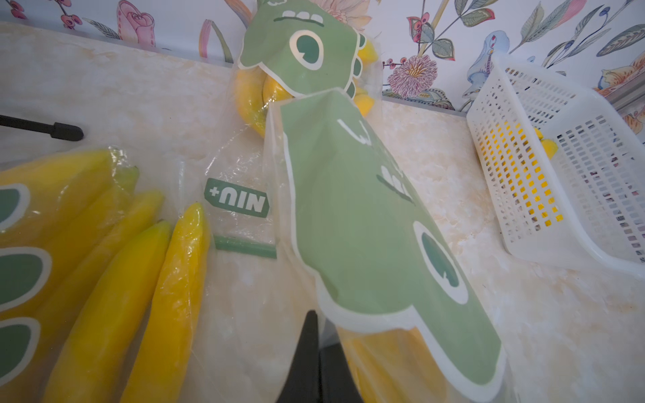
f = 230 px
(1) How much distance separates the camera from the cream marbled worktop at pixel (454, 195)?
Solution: Approximately 14.0 in
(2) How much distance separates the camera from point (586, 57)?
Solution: Approximately 16.1 in
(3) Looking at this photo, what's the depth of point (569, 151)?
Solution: Approximately 17.0 in
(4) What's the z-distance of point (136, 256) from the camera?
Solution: Approximately 6.6 in
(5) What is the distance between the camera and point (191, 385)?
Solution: Approximately 7.1 in
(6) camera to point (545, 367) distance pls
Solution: Approximately 10.5 in
